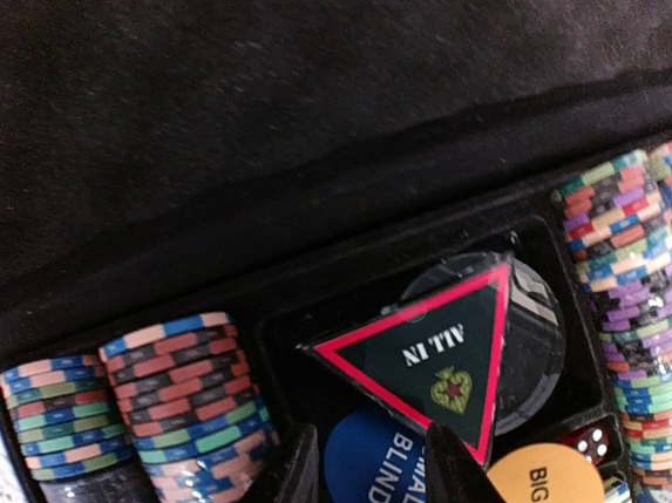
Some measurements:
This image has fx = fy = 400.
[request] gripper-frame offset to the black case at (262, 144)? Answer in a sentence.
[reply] Measured from the fingertips in the gripper frame, the black case at (262, 144) lies 27 mm to the left, 68 mm up and 30 mm forward.
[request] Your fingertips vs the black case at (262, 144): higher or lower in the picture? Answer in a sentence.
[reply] In the picture, the fingertips appear lower than the black case at (262, 144).
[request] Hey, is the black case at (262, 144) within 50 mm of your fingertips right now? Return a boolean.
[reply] False
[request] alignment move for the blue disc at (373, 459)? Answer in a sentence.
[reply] Jog 0 mm to the right and 17 mm down.
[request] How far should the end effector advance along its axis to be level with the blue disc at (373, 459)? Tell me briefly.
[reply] About 5 mm along the axis.
